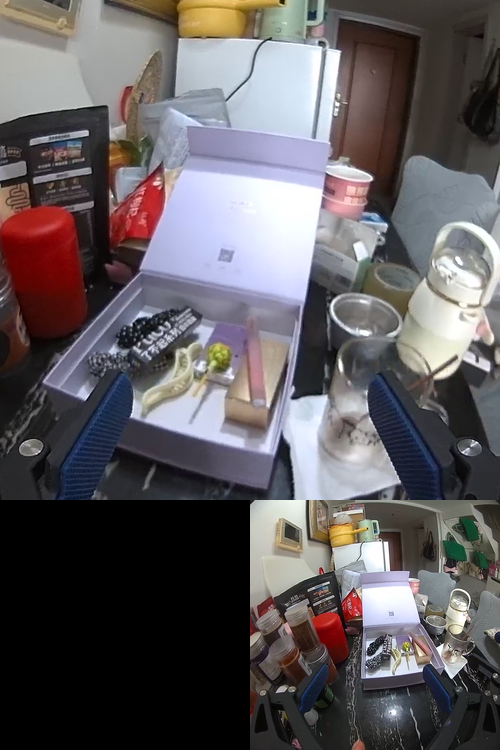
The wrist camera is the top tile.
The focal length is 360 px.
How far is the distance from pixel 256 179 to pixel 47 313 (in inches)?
13.80

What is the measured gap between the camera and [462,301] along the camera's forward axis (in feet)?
1.12

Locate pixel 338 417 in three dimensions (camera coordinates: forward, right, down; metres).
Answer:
(0.265, 0.074, 0.138)

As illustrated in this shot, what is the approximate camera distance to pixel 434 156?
283.2 cm

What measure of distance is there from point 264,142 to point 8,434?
51.1cm

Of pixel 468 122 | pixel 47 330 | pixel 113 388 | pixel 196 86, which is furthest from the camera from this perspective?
pixel 468 122

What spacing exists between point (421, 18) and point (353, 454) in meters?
3.81

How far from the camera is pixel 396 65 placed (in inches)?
126.53

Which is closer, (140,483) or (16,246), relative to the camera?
(140,483)

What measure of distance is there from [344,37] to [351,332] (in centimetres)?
381.5

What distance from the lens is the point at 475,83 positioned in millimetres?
1831

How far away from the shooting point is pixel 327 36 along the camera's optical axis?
3.25m

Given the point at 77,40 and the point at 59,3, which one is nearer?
the point at 59,3

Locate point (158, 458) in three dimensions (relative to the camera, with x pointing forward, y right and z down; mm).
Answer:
(274, -84, 187)

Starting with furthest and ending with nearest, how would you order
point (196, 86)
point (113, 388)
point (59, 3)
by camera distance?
1. point (196, 86)
2. point (59, 3)
3. point (113, 388)

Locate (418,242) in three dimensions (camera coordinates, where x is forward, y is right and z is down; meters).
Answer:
(0.774, 0.398, -0.022)

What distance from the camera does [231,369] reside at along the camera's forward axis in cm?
37.0

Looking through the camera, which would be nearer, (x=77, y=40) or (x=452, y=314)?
(x=452, y=314)

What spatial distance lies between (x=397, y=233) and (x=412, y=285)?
13.48 inches

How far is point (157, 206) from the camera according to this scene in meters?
0.52

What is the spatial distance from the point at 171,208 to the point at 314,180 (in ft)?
0.71

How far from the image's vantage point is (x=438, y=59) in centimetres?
273.0

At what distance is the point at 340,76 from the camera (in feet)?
11.27
